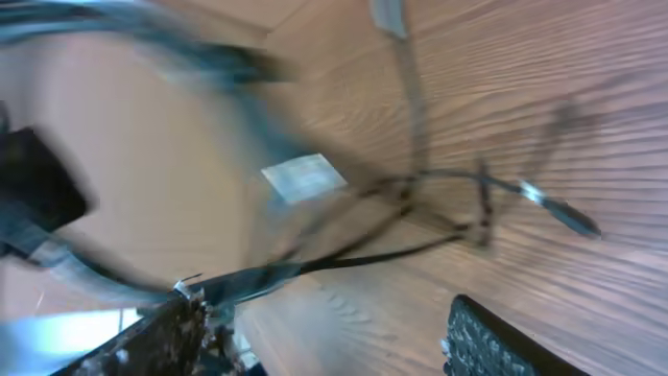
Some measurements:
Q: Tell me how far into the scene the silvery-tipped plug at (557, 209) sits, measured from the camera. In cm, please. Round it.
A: Around 26 centimetres
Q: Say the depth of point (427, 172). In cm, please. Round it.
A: Around 38 centimetres
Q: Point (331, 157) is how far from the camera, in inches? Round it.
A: Around 22 inches
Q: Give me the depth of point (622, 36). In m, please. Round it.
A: Around 0.23 metres
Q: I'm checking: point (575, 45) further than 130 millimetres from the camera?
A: Yes
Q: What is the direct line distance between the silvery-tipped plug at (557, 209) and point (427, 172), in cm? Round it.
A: Around 14 centimetres
